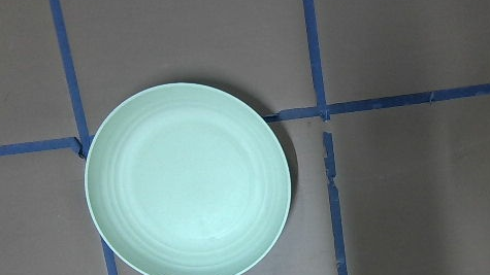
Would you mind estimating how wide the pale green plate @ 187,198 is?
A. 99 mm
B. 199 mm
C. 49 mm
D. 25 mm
B
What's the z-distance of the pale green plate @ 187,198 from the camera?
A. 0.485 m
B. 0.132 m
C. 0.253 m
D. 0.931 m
A
